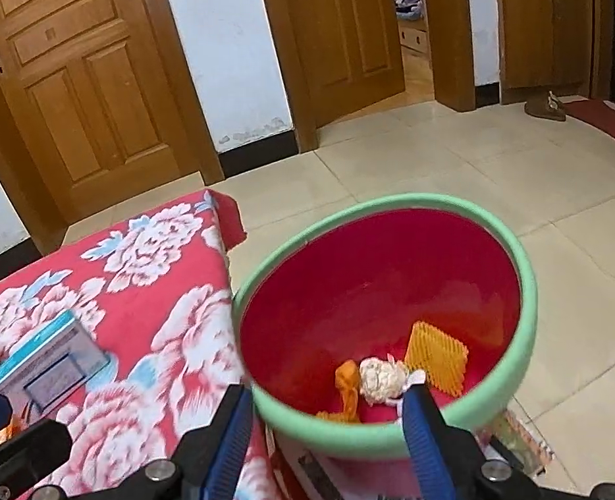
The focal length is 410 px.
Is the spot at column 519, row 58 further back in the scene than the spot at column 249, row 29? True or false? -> True.
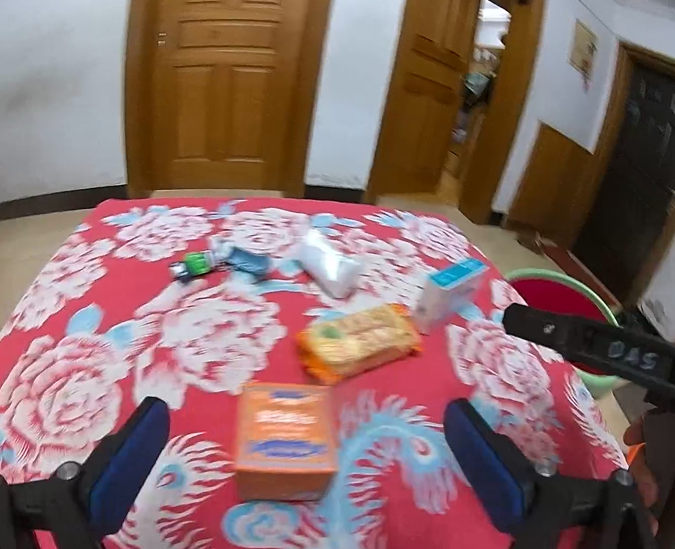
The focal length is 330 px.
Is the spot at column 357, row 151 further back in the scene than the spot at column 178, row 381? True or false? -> True.
